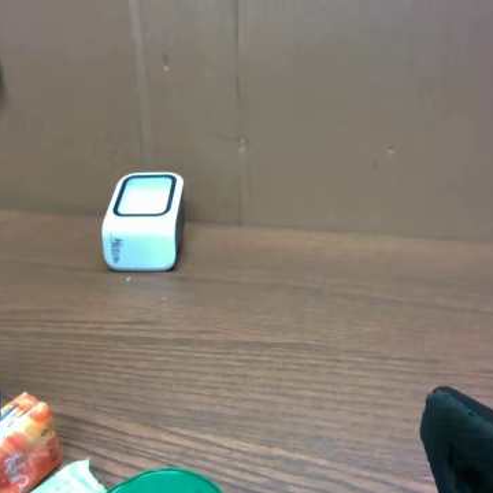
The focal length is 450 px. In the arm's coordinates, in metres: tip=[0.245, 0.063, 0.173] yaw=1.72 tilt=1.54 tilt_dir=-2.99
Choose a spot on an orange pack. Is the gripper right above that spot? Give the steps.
Orange pack: at (26, 451)
Spot straight below the gripper: below the picture
Error right in the picture ≈ -0.122 m
Error up in the picture ≈ 0.116 m
Picture right, in the arm's axes = (cos(yaw), sin(yaw)) = (cos(1.72), sin(1.72)) = (-0.149, 0.989)
Picture up, in the arm's axes = (-sin(yaw), cos(yaw)) = (-0.989, -0.149)
Move = error right × picture right + error up × picture up = -0.122 × (-0.149, 0.989) + 0.116 × (-0.989, -0.149) = (-0.097, -0.138) m
Target = tip + move = (0.245, 0.063) + (-0.097, -0.138) = (0.148, -0.075) m
Length of the move = √((-0.097)² + (-0.138)²) = 0.169 m
Lined up (within 0.02 m)? 0.169 ≥ 0.02, so no
